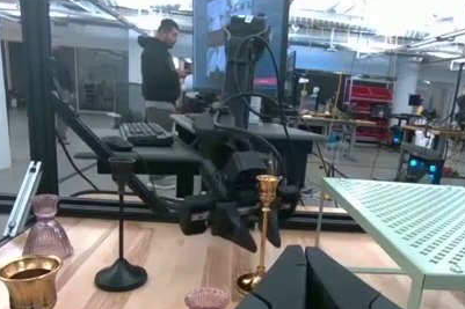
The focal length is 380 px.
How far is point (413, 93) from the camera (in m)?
4.516
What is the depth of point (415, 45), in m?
4.397
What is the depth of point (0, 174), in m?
3.397
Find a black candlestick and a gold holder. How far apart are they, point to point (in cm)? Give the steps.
Black candlestick: at (122, 277), depth ≈ 50.3 cm
Gold holder: at (27, 276), depth ≈ 22.1 cm
Difference across the image ≈ 8.1 cm
Depth difference = 50.3 − 22.1 = 28.2 cm
Straight-line distance = √(difference across the image² + depth difference²) = √(8.1² + 28.2²) = 29.3 cm
